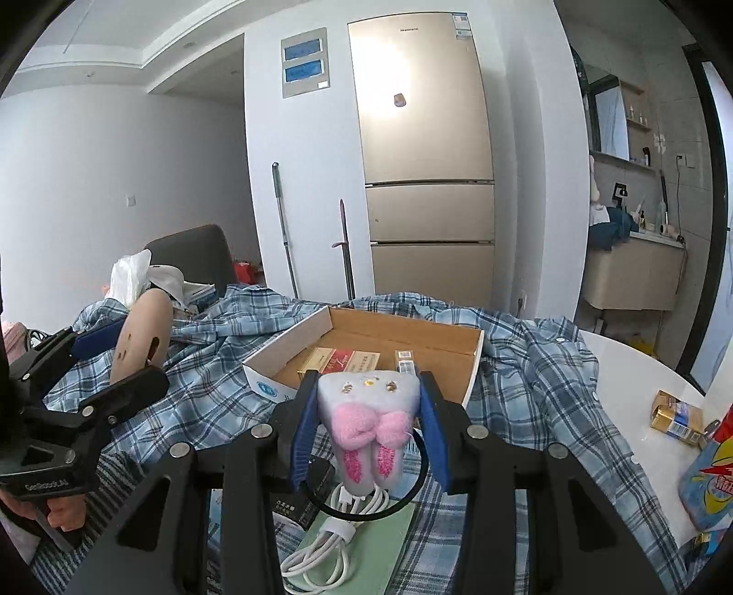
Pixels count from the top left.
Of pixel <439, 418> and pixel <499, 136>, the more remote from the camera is pixel <499, 136>.
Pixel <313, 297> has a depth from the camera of 1.9 m.
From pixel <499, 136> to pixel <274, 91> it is 1.4 m.
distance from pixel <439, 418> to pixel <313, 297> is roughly 1.9 m
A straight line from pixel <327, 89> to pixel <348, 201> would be 0.8 m long.
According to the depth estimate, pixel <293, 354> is 0.4 m from the camera.
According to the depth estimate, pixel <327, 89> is 1.3 m from the camera.
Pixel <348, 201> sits 1.6 m from the camera.
